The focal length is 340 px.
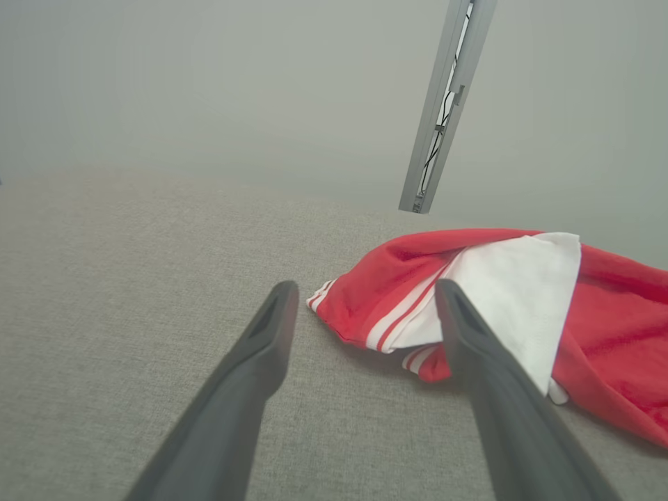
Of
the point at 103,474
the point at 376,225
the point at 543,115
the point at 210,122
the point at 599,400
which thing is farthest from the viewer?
the point at 210,122

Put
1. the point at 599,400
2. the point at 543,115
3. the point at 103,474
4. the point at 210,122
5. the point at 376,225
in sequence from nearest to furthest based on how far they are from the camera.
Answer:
the point at 103,474 → the point at 599,400 → the point at 376,225 → the point at 543,115 → the point at 210,122

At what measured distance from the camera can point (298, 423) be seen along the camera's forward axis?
0.607 ft

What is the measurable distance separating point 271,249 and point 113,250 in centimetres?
12.2

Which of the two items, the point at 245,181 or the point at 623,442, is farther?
the point at 245,181

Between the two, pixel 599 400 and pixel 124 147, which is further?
pixel 124 147

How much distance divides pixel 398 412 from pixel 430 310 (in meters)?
0.060

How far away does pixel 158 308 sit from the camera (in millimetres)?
242

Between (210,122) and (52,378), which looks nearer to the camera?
(52,378)

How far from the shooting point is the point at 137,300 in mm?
246

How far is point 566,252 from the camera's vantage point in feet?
0.695

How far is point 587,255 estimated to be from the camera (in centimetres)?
23.8

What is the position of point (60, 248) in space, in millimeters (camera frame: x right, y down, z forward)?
(-214, -1, 287)

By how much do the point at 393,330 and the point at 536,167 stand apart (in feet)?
2.035

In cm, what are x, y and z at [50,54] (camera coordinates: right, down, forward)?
(-51.6, -35.7, 64.4)

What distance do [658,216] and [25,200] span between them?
1.046 m

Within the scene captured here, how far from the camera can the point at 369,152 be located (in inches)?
26.77

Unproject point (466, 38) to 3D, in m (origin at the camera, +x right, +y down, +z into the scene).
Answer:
(0.223, -0.360, 0.554)

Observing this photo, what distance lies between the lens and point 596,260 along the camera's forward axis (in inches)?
9.44

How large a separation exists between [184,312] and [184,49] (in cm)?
56.9

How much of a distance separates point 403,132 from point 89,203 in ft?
1.663

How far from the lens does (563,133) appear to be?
1.996ft

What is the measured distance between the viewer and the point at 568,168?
0.641 m
